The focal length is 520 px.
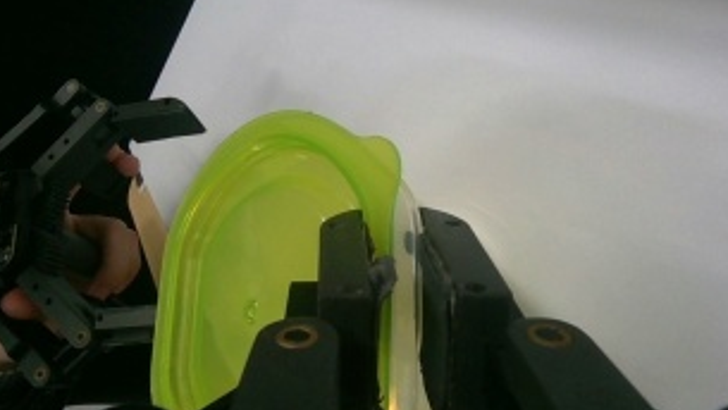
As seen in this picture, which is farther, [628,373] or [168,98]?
[168,98]

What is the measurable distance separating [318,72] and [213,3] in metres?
0.18

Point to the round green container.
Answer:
[256,261]

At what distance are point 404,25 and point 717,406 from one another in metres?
0.17

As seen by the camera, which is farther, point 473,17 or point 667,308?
point 473,17

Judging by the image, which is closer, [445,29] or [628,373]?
[628,373]

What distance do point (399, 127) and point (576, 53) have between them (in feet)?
0.23

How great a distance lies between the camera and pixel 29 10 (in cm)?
90.4

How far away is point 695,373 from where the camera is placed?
0.11m

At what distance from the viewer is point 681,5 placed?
13.9 cm

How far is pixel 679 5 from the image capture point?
0.14 m

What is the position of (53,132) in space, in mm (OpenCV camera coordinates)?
(-150, -35, 245)

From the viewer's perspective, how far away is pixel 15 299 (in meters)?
0.22

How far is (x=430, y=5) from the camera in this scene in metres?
0.21

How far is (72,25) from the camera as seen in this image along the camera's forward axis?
3.097 ft

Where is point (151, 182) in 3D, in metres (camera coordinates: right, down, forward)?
(-0.161, -0.017, 0.388)

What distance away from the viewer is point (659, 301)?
0.12m

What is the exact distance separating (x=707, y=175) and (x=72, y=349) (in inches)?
9.24
